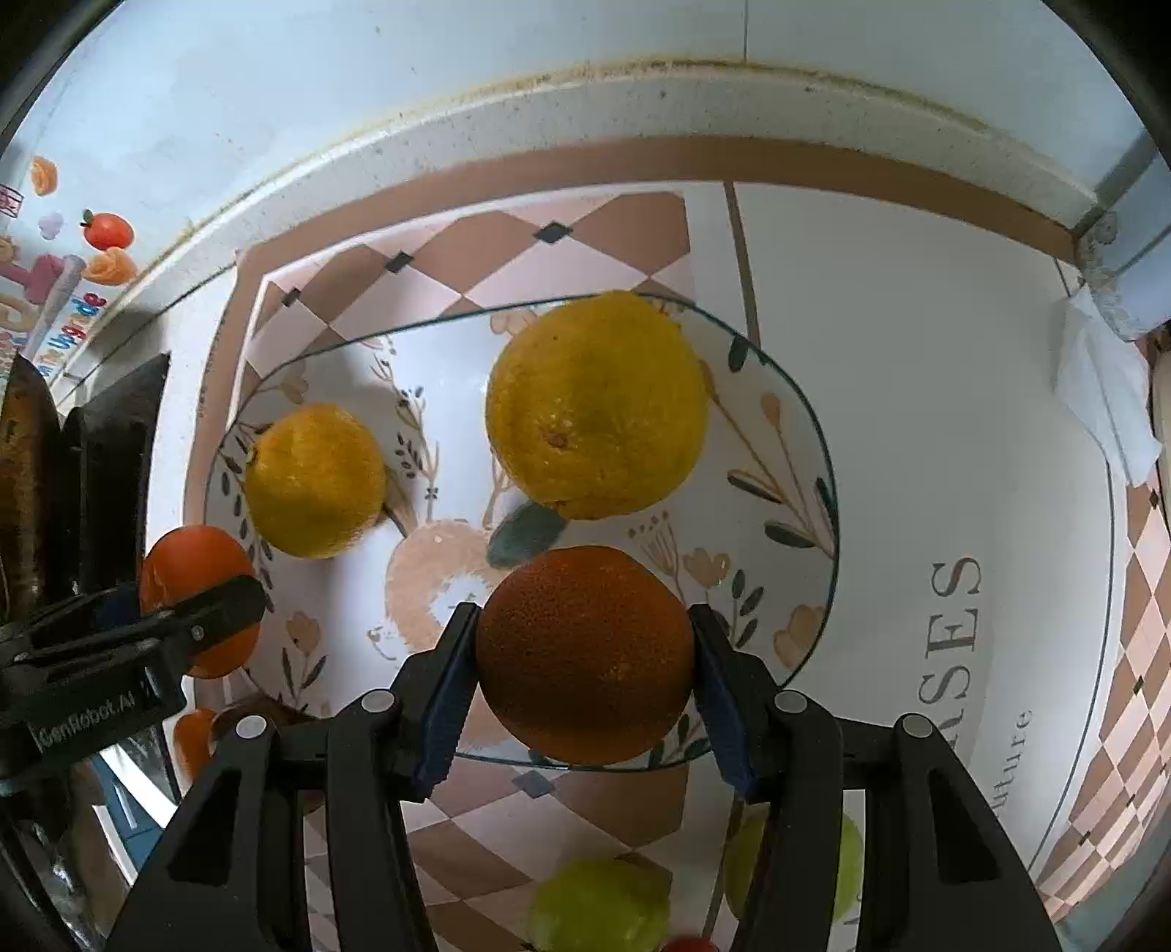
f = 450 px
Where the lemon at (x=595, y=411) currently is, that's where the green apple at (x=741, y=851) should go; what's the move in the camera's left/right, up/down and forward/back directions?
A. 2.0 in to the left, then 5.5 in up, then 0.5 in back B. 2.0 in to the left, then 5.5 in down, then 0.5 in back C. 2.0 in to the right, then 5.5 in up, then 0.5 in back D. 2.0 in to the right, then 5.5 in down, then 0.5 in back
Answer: A
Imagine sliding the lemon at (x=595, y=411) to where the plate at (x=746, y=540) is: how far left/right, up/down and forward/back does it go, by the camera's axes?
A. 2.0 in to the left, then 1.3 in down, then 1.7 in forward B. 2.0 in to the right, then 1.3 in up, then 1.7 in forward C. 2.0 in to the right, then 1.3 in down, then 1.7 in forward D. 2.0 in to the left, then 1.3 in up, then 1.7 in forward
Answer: C
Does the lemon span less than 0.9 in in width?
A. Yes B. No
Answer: B
